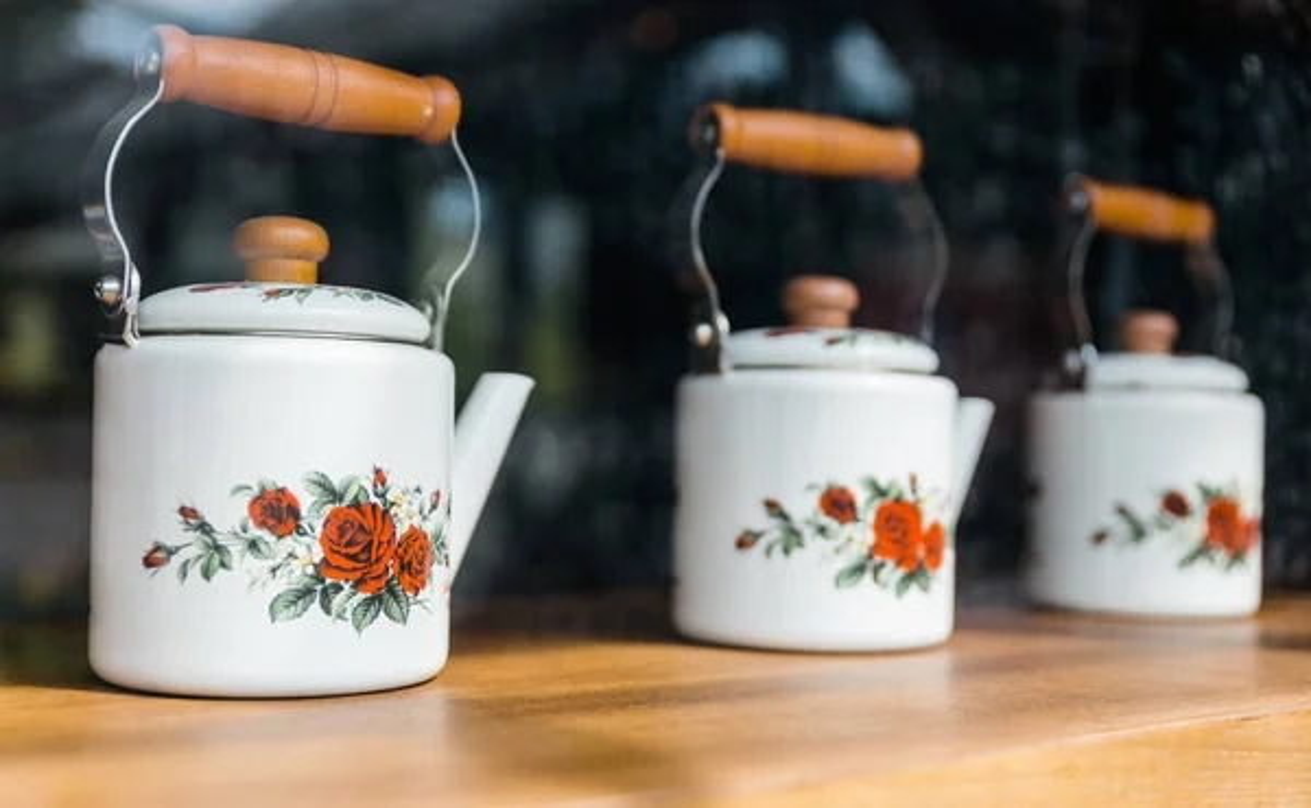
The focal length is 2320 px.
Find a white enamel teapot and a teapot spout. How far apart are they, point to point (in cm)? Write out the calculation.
White enamel teapot: pixel (282, 426), depth ≈ 73.6 cm
Teapot spout: pixel (481, 453), depth ≈ 83.5 cm
Offset across the image ≈ 5.7 cm
Depth offset = 83.5 - 73.6 = 9.9 cm
Straight-line distance = √(offset across the image² + depth offset²) = √(5.7² + 9.9²) = 11.4 cm
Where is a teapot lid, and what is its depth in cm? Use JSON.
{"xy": [282, 293], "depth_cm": 74.6}
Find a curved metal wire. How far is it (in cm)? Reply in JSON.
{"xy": [101, 193], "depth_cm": 77.9}
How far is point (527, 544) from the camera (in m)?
1.00
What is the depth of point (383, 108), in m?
0.83
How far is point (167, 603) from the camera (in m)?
0.74
